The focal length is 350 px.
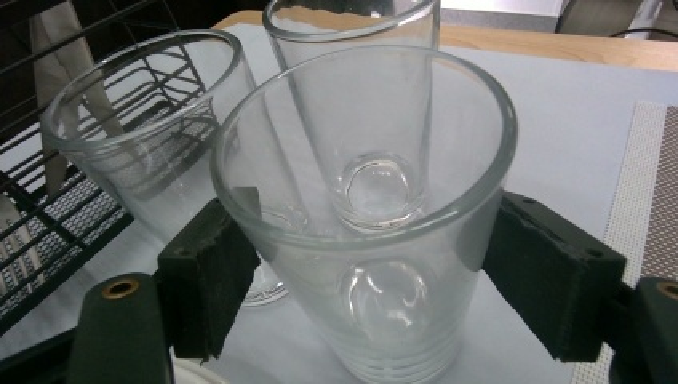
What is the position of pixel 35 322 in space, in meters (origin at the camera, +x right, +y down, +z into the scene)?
(-0.163, 0.071, 0.187)

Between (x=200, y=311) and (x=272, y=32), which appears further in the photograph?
(x=272, y=32)

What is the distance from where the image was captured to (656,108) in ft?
0.669

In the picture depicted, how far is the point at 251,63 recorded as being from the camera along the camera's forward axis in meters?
0.339

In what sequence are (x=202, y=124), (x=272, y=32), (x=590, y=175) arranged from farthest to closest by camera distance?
(x=590, y=175) > (x=272, y=32) > (x=202, y=124)

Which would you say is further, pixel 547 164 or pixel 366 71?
pixel 547 164

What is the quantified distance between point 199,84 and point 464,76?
0.338ft

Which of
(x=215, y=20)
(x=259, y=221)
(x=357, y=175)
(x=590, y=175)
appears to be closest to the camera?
(x=259, y=221)

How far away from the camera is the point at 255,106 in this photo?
89mm

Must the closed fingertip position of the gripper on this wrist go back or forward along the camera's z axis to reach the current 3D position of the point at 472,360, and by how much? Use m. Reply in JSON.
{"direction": "forward", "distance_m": 0.024}

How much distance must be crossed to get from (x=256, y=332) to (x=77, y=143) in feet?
0.358

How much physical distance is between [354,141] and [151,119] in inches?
3.16

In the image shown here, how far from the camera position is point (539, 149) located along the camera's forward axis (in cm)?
20.0

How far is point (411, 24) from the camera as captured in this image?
0.101 m

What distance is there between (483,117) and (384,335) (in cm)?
5.7

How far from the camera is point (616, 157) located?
186mm

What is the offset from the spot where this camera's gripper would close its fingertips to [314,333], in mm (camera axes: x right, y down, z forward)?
(-19, 57, 43)

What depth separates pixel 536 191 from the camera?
182 mm

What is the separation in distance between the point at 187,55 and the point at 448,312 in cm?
12.5

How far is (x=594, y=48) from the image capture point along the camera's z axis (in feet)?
0.900

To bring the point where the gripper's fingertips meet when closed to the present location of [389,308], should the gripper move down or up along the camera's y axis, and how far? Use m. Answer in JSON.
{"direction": "down", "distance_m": 0.019}

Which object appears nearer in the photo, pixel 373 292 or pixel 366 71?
pixel 373 292

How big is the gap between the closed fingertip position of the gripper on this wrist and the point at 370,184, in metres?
0.042

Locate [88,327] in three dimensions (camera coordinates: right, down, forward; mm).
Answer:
(-40, 22, 55)

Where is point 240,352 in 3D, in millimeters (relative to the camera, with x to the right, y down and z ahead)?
(-44, 73, 156)

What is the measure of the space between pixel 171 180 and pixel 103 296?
0.043m

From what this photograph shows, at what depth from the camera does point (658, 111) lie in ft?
0.664
